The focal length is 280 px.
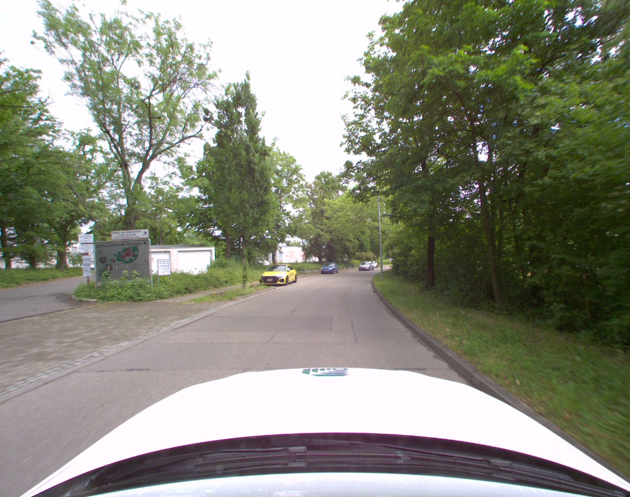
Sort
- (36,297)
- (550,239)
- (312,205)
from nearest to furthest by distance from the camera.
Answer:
(550,239), (36,297), (312,205)

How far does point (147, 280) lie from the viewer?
13.0m

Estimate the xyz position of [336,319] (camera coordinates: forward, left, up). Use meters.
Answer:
(7.51, -0.57, -1.89)

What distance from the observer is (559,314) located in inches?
203

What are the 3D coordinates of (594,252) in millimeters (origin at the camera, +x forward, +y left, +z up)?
(4755, -4802, -71)

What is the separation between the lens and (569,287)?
16.7ft

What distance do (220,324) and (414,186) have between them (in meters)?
6.00

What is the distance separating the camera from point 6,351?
208 inches

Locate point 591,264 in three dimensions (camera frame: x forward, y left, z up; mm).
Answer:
(4393, -4392, -247)

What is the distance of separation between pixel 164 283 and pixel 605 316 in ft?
50.8

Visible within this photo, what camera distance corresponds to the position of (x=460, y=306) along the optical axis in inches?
327

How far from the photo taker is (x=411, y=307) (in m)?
7.99

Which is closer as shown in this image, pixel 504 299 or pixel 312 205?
pixel 504 299

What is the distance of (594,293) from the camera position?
182 inches

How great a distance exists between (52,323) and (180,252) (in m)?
18.0

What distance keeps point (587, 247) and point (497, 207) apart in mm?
3791

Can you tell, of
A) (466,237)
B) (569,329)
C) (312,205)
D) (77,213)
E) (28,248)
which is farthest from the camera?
(312,205)

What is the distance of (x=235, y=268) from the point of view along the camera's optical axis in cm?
2243

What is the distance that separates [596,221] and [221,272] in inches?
773

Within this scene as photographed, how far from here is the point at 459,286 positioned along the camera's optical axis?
8725mm

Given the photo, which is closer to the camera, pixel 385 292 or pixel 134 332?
pixel 134 332

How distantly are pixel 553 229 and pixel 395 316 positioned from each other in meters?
4.06

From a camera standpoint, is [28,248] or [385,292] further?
[28,248]
